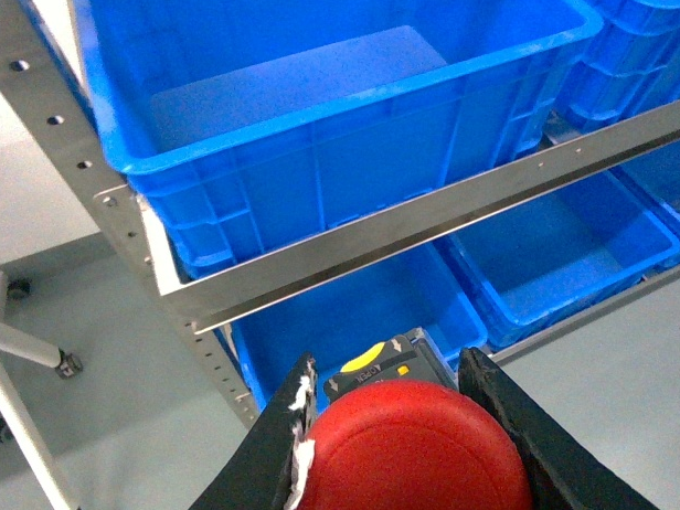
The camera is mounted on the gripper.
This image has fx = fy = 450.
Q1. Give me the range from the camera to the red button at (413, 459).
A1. roughly 66 mm

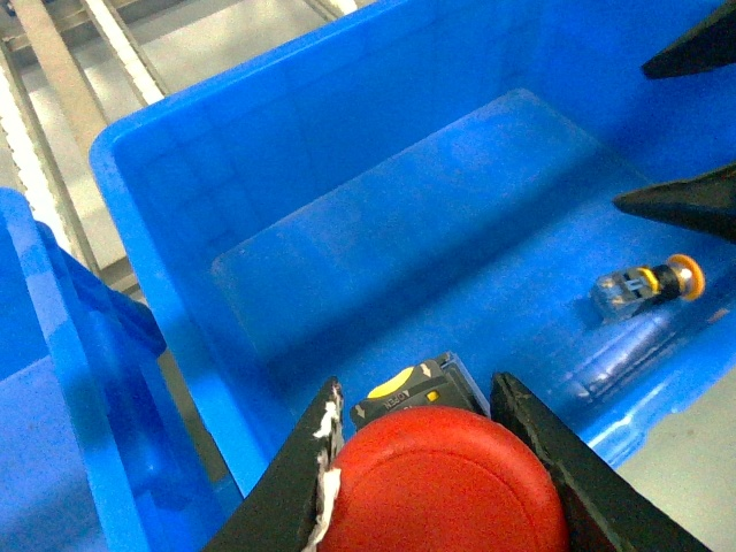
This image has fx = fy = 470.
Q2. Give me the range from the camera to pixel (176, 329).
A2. roughly 230 mm

